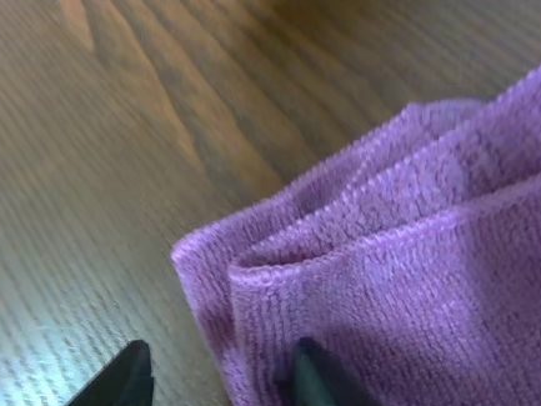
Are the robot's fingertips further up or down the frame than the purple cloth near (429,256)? down
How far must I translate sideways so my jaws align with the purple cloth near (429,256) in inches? 2.2 inches right
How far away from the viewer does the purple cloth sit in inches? 4.1 inches
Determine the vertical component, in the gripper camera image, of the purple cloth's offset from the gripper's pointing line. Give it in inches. 0.8 inches up
